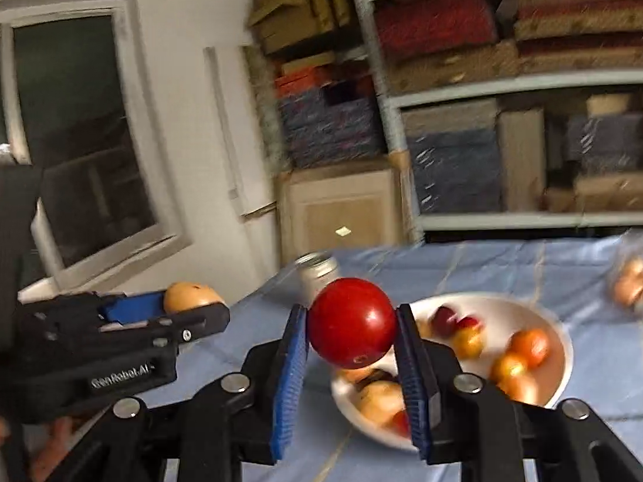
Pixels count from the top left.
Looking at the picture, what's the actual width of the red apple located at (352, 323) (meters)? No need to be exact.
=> ~0.03m
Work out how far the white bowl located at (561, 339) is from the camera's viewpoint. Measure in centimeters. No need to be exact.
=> ~33cm
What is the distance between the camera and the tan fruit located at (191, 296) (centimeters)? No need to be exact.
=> ~20cm
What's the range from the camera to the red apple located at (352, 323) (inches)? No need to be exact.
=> ~4in
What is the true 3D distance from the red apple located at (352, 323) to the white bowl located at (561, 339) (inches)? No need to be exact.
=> ~13in
